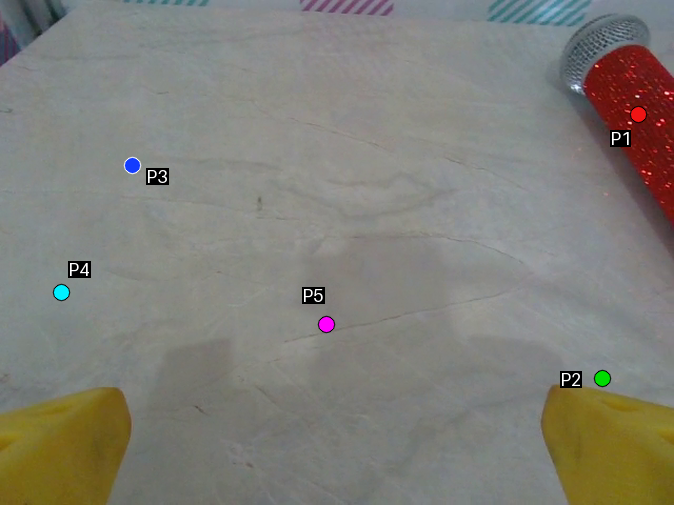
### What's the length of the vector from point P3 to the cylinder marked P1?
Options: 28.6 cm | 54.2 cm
28.6 cm

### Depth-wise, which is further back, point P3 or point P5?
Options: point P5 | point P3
point P3

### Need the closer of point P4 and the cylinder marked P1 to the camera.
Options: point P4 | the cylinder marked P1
point P4

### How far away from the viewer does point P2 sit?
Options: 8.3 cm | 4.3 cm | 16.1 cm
16.1 cm

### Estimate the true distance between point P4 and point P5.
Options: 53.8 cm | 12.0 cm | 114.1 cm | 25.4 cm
12.0 cm

